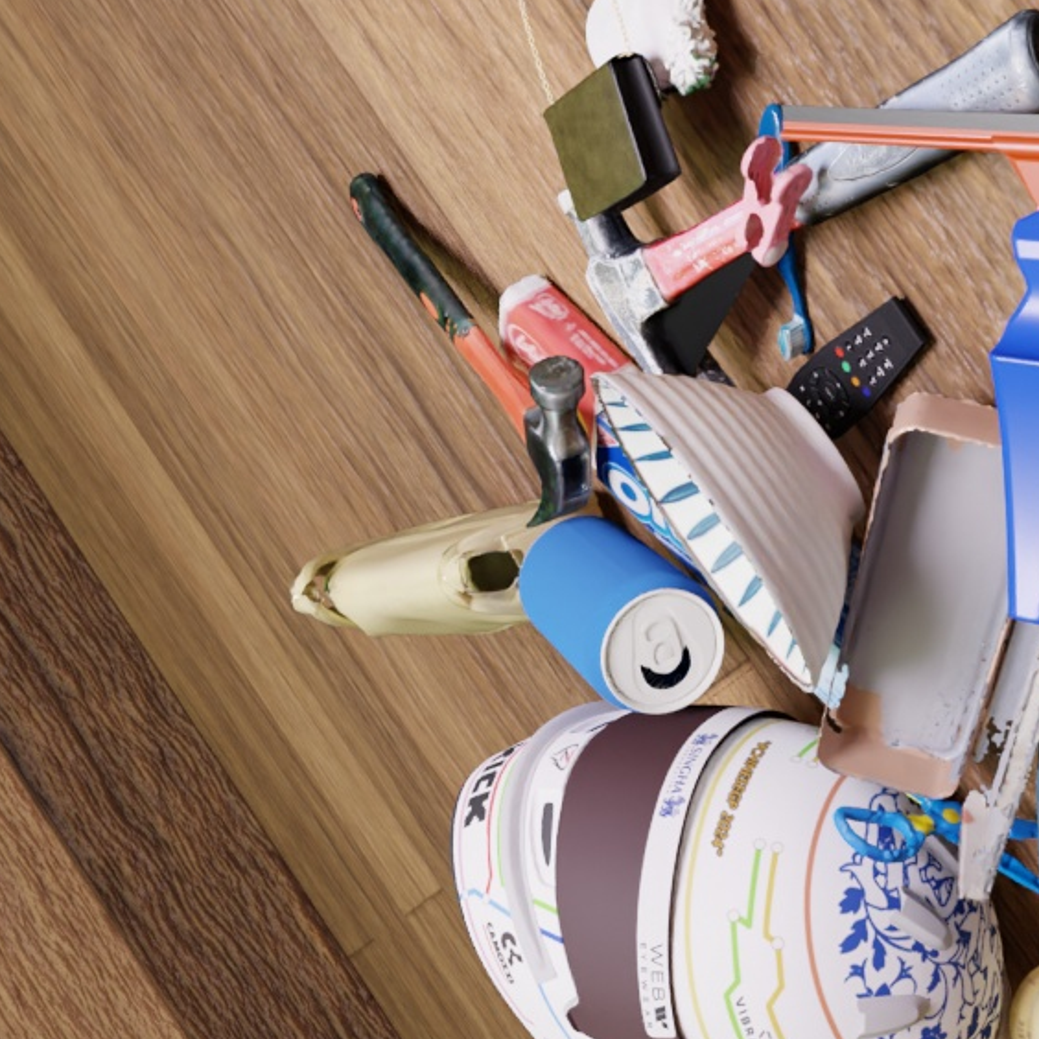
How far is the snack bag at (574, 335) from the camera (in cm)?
100.6
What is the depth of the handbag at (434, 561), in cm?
111.5
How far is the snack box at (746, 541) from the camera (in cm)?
91.3
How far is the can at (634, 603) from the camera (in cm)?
94.7
